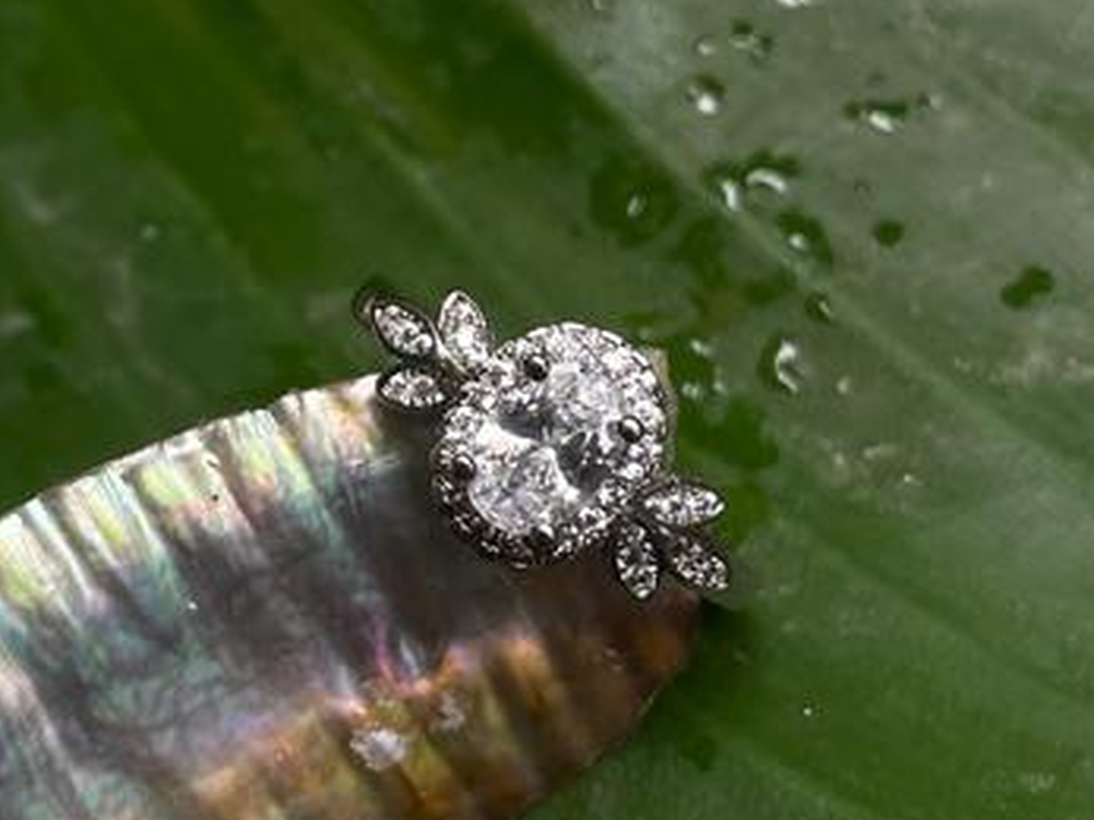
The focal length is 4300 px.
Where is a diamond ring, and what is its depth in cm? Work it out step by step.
Location: (550, 439)
Endpoints: (357, 298), (726, 578)
Size in the image = sqrt((726 - 357)^2 + (578 - 298)^2) = 463 px
True size: about 1.9 cm
Depth = focal length * true size / size in the image = 4300 * 1.9 / 463 = 17.6 cm
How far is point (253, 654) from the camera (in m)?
0.174
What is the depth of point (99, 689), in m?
0.171
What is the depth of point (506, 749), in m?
0.177
